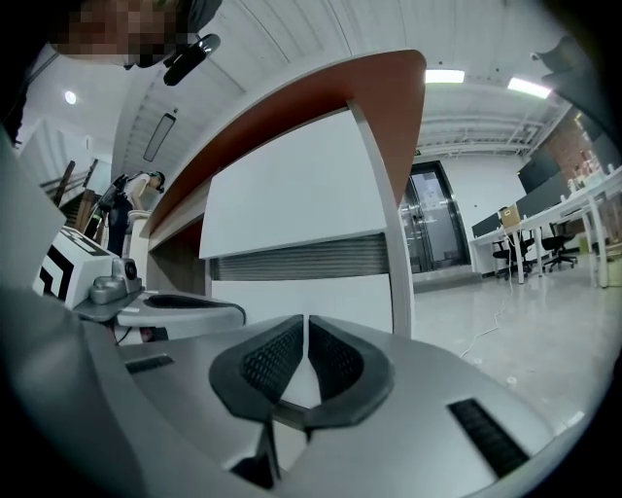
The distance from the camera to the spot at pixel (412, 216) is 267 centimeters.
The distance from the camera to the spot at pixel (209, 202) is 17 centimeters.
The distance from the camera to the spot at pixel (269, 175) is 13 centimeters.
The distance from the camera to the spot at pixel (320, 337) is 9 centimeters.
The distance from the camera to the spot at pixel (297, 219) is 11 centimeters.
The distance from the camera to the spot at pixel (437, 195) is 243 centimeters.
